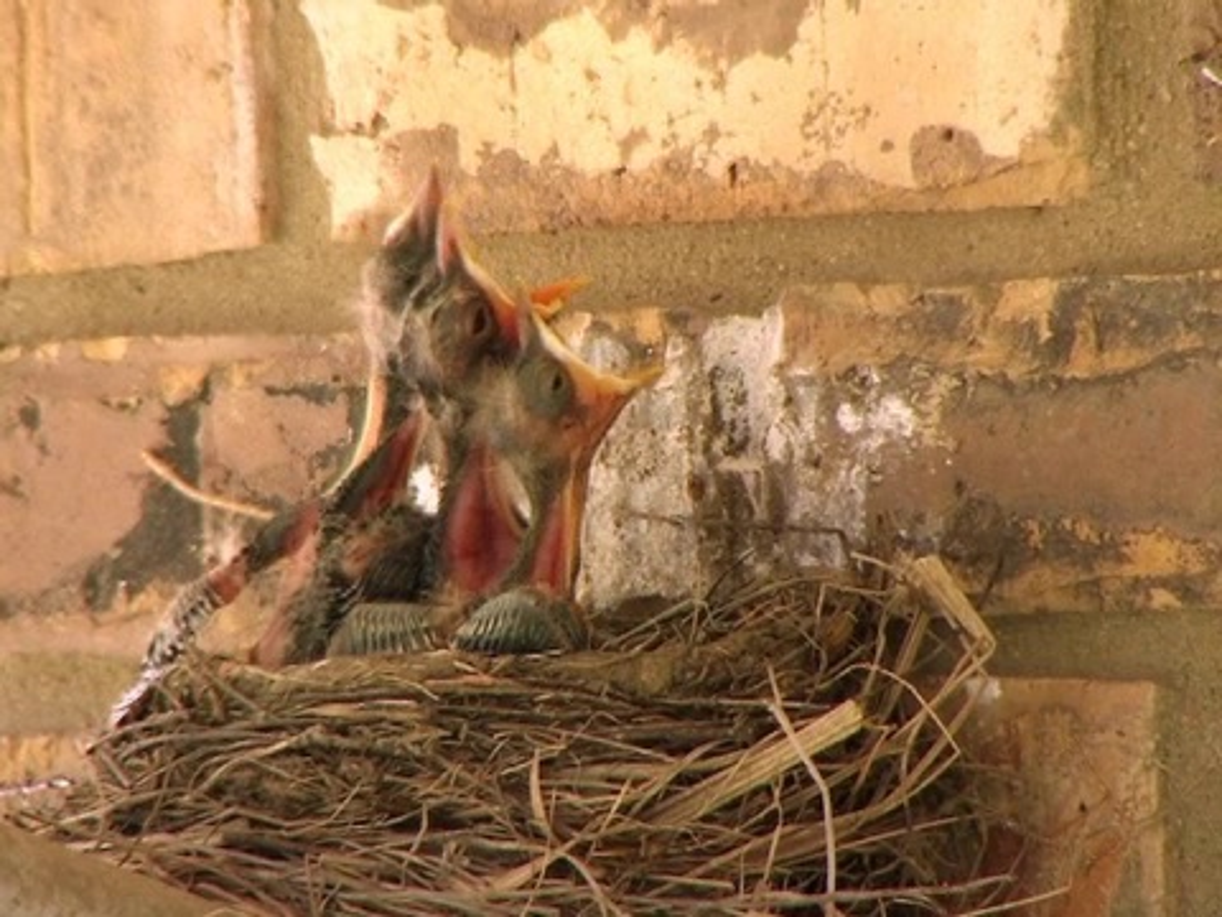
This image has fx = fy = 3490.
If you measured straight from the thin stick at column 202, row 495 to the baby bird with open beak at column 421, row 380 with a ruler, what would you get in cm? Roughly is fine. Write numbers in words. nine centimetres
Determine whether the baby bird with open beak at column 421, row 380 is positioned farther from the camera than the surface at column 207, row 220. no
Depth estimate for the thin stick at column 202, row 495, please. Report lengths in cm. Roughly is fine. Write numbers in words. sixty-six centimetres
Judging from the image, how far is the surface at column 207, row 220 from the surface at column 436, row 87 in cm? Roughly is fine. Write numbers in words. six centimetres
